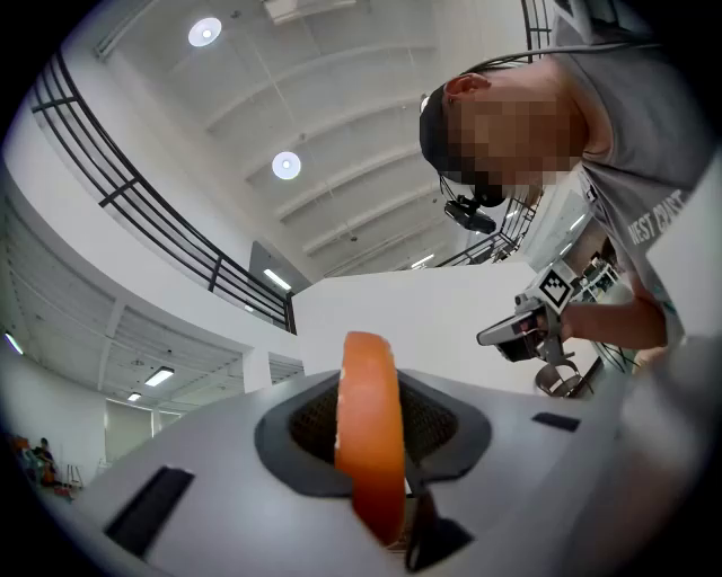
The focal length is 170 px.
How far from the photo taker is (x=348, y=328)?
255.1 centimetres

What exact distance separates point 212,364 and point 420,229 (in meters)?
7.241

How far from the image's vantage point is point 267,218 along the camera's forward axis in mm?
3799

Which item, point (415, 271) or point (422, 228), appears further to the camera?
point (422, 228)

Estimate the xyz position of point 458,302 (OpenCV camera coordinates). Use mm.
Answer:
(1339, 210, 2222)

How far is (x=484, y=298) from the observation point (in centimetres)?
212.4

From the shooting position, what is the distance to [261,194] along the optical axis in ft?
12.276

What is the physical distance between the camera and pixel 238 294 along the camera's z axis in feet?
6.992

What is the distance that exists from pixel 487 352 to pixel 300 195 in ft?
17.465

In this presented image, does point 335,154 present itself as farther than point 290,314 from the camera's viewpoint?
Yes

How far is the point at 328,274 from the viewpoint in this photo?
255.98 inches

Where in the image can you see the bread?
(372,434)

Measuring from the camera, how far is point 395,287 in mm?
2643

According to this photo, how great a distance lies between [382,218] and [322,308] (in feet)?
13.254

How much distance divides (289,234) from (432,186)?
5.041 meters

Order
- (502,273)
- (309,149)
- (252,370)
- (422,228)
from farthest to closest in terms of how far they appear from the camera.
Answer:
1. (422,228)
2. (309,149)
3. (502,273)
4. (252,370)

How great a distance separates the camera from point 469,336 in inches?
77.38

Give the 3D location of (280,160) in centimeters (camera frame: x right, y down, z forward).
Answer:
(-148.2, -226.8, 243.0)
